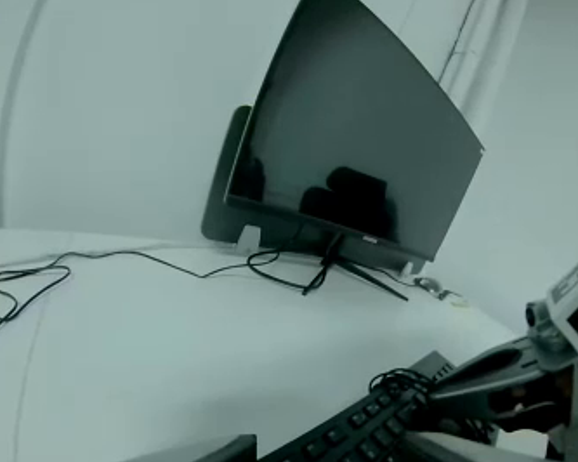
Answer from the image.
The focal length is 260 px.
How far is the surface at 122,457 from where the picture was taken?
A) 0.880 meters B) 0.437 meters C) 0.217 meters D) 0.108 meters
D)
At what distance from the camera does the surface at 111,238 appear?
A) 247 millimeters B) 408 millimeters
B)
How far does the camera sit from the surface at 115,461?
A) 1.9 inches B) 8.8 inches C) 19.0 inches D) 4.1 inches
D)
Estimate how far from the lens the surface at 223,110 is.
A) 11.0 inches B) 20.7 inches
B)
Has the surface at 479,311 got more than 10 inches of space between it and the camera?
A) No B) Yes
B)
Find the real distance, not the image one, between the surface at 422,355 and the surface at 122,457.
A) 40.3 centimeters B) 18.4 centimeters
A)
